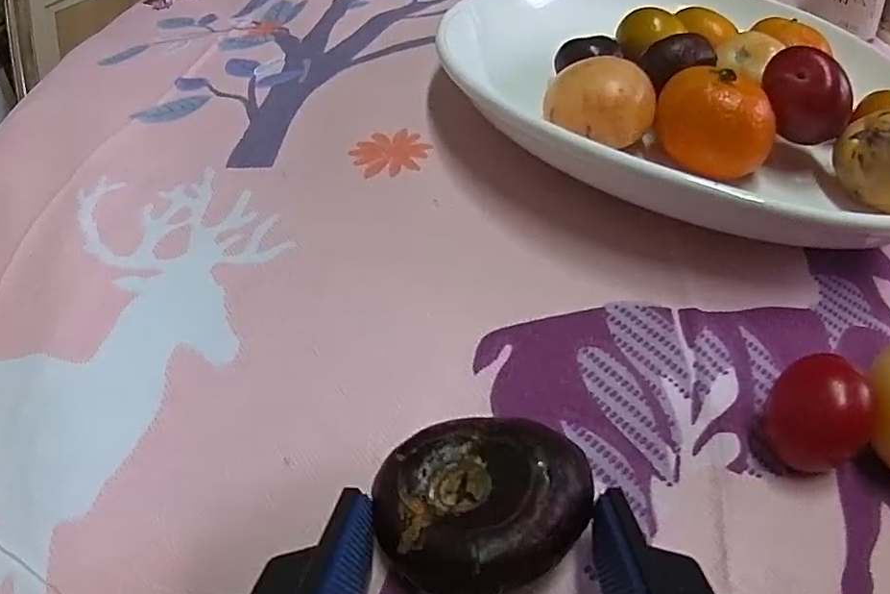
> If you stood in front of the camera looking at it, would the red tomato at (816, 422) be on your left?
Yes.
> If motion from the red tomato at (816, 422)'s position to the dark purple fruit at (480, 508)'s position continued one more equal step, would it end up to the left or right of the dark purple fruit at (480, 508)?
Left.
